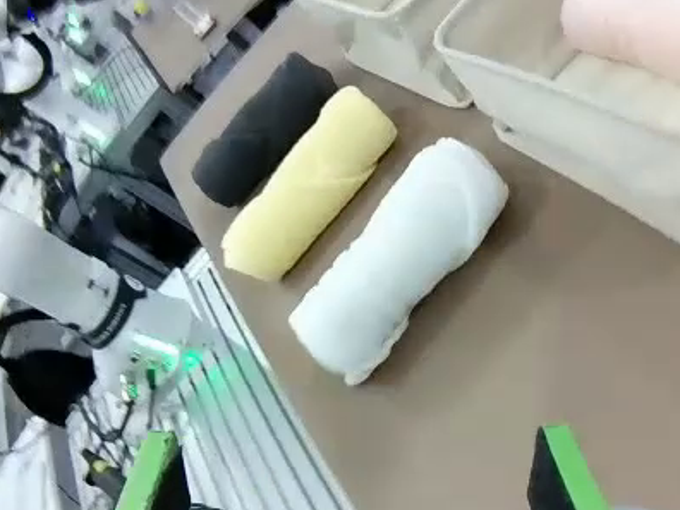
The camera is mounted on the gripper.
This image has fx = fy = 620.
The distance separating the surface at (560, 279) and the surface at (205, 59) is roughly 1506 mm.
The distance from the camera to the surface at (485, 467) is 413 mm.
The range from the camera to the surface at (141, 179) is 1891 mm.
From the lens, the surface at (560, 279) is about 446 mm away.
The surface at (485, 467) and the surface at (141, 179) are 1691 mm apart.
